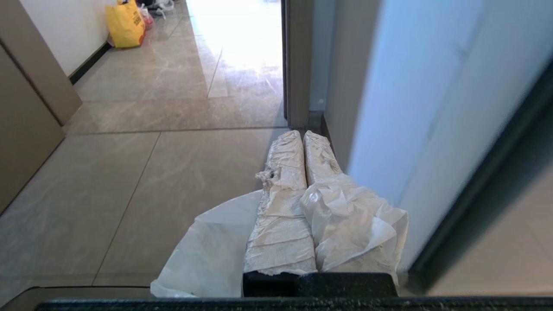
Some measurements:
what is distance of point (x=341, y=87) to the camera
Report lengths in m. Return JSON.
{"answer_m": 0.845}
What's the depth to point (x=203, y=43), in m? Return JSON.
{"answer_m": 1.861}
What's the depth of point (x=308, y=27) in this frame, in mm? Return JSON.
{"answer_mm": 907}
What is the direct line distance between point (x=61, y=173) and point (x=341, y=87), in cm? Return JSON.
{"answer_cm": 105.3}
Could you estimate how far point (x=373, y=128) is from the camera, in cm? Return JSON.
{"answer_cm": 58.7}
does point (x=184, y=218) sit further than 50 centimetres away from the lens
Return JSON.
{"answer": true}
